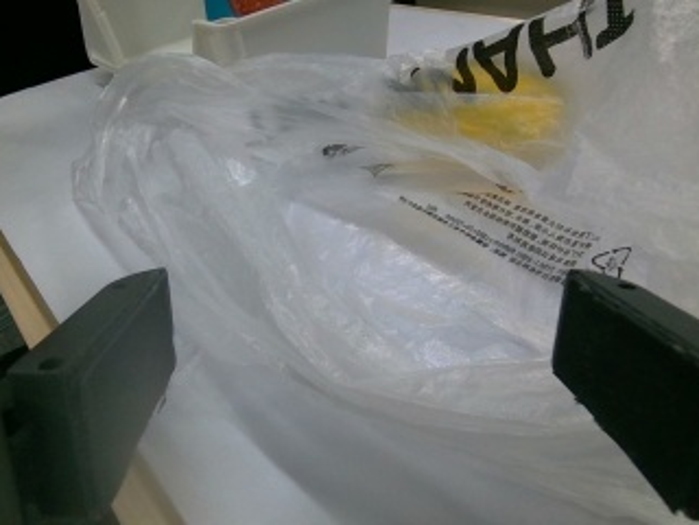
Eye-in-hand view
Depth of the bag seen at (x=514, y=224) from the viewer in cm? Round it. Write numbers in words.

twenty-three centimetres

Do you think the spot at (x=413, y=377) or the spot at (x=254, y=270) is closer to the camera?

the spot at (x=413, y=377)

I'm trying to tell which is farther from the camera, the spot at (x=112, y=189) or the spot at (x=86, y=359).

the spot at (x=112, y=189)

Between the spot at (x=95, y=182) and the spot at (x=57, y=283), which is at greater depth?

the spot at (x=95, y=182)

